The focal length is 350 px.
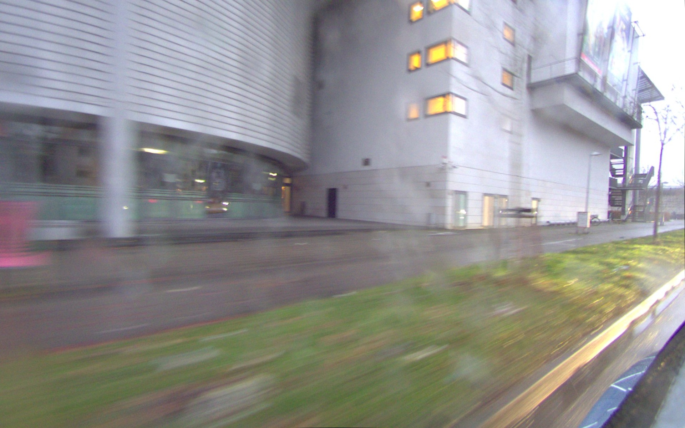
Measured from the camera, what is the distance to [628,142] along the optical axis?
38.4 metres

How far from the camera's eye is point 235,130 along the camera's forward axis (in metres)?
14.4

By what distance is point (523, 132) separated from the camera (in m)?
25.3

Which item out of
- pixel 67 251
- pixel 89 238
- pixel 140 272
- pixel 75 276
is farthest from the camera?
pixel 89 238

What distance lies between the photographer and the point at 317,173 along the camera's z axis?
29079 millimetres

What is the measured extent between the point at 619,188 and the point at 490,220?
3717cm

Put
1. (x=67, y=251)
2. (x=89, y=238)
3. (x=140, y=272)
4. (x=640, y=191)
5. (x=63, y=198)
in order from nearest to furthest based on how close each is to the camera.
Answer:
(x=140, y=272) < (x=67, y=251) < (x=89, y=238) < (x=63, y=198) < (x=640, y=191)

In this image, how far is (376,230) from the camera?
1562 cm

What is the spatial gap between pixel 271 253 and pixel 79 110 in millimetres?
7447

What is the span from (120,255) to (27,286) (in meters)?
2.60

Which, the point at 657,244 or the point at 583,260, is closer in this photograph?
the point at 583,260

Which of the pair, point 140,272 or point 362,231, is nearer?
point 140,272

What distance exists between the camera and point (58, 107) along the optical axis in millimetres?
10273

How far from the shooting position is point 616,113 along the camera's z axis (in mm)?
32716

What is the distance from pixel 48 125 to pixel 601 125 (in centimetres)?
3864

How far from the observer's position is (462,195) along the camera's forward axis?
807 inches

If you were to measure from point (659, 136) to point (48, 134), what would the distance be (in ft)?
72.6

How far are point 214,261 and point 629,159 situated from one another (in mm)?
56630

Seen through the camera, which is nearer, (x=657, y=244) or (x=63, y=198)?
(x=63, y=198)

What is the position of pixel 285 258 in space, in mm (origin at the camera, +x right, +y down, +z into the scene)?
(-1188, 1071, 8100)

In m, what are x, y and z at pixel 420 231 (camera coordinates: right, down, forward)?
(3.89, 0.98, 16.68)

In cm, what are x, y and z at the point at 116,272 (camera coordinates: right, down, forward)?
(-386, 105, 617)

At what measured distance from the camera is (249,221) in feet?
53.1
